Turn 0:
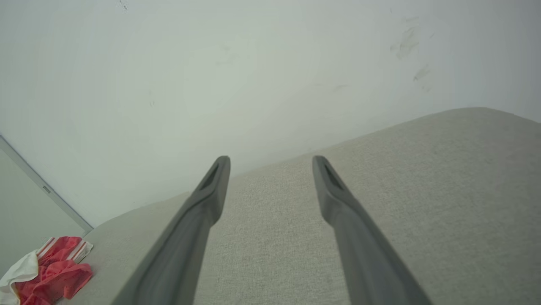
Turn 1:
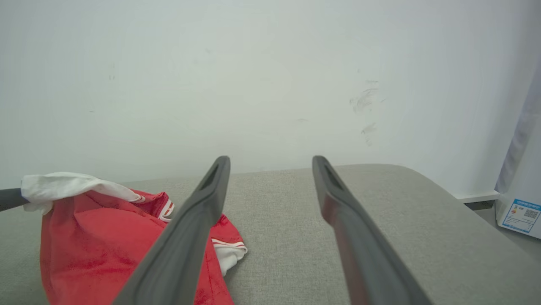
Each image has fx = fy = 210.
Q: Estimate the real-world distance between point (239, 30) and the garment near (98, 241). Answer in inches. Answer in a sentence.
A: The distance is about 21.4in.
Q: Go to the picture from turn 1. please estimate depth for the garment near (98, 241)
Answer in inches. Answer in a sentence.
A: Its depth is about 9.3in.
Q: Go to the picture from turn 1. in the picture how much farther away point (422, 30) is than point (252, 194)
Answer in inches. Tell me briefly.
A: by 5.9in
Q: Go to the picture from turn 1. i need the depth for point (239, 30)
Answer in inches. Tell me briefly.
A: About 21.5in from the camera.
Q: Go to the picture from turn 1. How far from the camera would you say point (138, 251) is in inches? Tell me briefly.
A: About 8.9in.
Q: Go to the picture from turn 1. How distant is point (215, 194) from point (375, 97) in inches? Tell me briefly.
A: Roughly 25.7in in a straight line.
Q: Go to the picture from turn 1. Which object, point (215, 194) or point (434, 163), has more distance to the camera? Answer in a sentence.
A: That's point (434, 163).
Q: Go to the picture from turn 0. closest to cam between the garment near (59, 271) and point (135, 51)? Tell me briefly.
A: The garment near (59, 271).
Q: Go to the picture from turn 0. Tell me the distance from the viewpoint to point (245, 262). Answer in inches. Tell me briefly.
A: Maybe 10.7in.
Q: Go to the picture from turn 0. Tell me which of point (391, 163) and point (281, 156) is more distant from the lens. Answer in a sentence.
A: It would be point (281, 156).
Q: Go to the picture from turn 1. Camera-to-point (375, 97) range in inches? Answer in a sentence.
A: It's roughly 24.1in from the lens.
